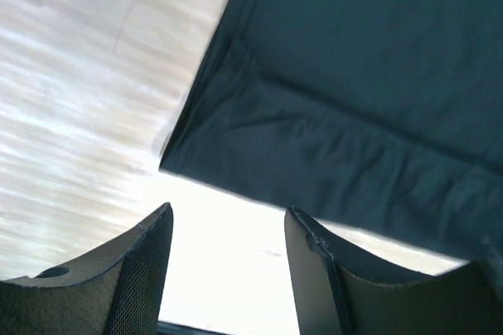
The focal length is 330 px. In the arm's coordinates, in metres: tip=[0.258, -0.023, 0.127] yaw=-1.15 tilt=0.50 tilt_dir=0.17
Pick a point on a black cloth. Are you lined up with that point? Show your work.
Black cloth: pixel (345, 101)
Going straight down, the gripper lands at: (212, 137)
Error right in the image ≈ 0.106 m
Error up in the image ≈ 0.027 m
Image right, in the arm's axes = (cos(yaw), sin(yaw)) = (cos(-1.15), sin(-1.15)) = (0.408, -0.913)
Image up, in the arm's axes = (-sin(yaw), cos(yaw)) = (0.913, 0.408)
Move = error right × image right + error up × image up = 0.106 × (0.408, -0.913) + 0.027 × (0.913, 0.408) = (0.068, -0.086) m
New position = tip + move = (0.258, -0.023) + (0.068, -0.086) = (0.326, -0.109) m
Length of the move = √(0.068² + (-0.086)²) = 0.110 m
Lined up (within 0.02 m)? 0.110 ≥ 0.02, so no
